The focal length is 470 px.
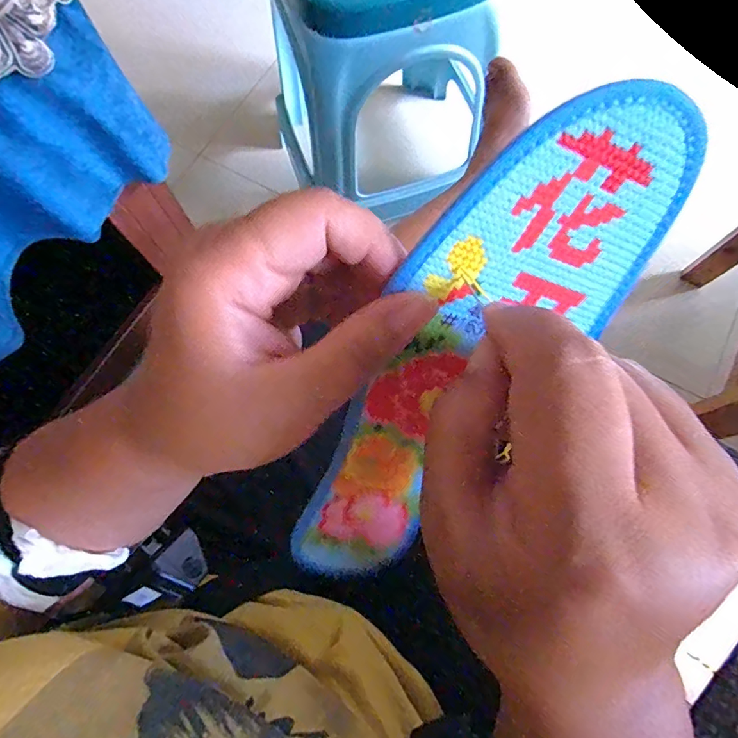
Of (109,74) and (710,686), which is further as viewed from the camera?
(109,74)

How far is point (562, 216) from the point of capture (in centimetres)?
13.7

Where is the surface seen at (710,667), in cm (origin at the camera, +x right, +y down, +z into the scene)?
(28.6, 25.1, 39.2)

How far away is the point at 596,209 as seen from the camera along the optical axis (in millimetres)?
136

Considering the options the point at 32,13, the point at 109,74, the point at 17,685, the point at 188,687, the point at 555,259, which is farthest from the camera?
the point at 109,74

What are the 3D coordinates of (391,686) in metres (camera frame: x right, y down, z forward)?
(0.015, 0.212, 0.312)

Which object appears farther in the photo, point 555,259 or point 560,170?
point 555,259

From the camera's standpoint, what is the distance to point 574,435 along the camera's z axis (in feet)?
0.31

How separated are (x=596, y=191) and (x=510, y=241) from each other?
1.02 inches

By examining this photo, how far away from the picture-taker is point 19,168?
0.53m

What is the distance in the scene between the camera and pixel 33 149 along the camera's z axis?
0.53 m

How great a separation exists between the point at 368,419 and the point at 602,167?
0.12m

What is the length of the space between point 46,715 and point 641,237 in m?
0.26

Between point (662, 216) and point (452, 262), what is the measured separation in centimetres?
6.3

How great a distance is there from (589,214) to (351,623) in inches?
11.78

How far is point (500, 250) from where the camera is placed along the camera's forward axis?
14.3cm

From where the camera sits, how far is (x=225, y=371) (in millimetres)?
141

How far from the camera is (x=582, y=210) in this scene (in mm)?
136

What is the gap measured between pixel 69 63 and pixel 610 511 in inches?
25.72

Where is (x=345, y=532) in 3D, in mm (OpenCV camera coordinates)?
(-12, 82, 236)

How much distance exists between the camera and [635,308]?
971 mm

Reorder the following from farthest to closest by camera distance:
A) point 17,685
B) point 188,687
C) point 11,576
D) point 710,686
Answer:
point 710,686 → point 11,576 → point 188,687 → point 17,685

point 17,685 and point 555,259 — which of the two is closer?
point 555,259
